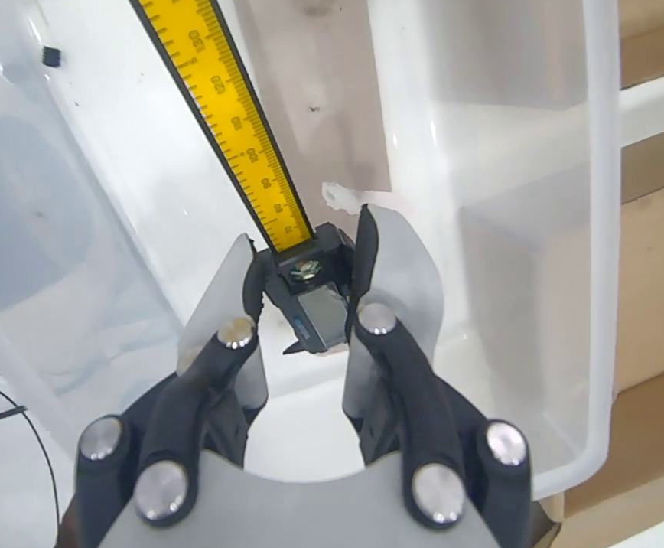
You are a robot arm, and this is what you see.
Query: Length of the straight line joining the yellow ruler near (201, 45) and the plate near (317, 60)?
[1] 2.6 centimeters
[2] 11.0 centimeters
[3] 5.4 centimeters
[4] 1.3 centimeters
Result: 2
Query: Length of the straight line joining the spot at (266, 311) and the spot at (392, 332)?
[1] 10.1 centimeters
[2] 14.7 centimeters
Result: 2
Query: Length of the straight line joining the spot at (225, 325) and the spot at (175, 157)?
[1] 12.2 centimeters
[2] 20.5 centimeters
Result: 1
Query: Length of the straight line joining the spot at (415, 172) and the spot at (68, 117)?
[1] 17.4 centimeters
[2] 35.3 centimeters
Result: 1
